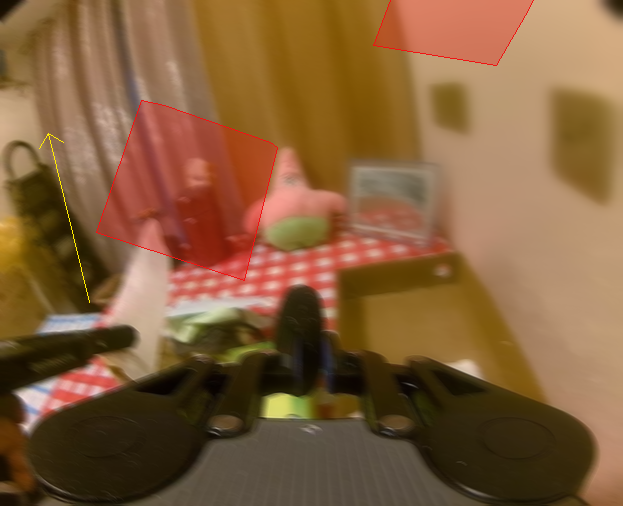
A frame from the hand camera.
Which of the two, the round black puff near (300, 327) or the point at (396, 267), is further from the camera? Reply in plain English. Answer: My answer is the point at (396, 267).
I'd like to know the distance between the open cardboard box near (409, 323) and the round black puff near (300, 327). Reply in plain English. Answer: Estimated: 0.333 m.
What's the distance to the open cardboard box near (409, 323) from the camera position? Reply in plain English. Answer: I'd estimate 0.415 m.
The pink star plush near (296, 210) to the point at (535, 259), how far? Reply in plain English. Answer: Around 0.477 m, point to point.
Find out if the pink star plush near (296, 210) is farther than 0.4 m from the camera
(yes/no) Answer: yes
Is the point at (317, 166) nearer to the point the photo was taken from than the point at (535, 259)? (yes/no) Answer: no
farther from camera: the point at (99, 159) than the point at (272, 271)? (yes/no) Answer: yes
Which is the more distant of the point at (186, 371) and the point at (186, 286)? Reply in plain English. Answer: The point at (186, 286) is deeper.
